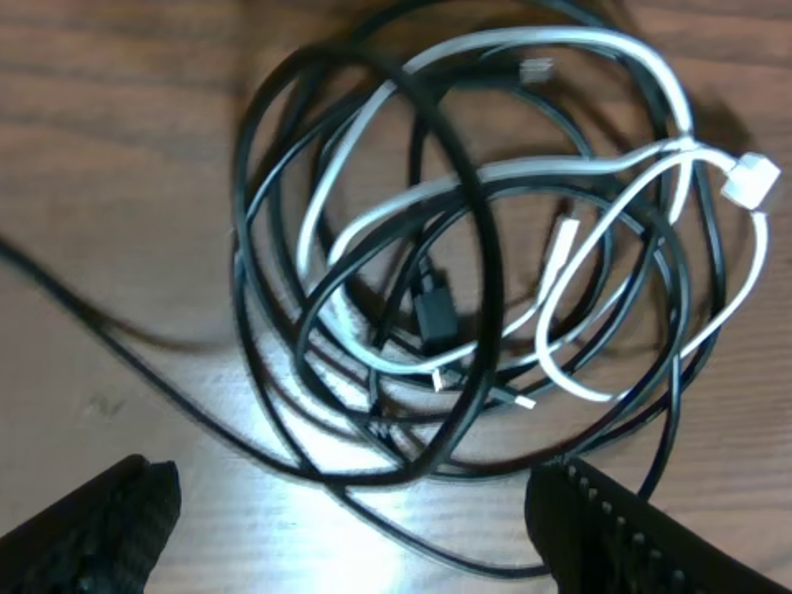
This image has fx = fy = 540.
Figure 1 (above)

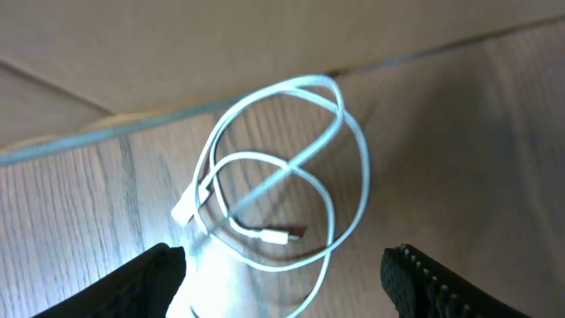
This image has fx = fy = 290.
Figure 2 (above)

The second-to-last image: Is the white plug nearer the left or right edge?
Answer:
right
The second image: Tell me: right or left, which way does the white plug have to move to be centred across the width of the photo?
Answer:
right
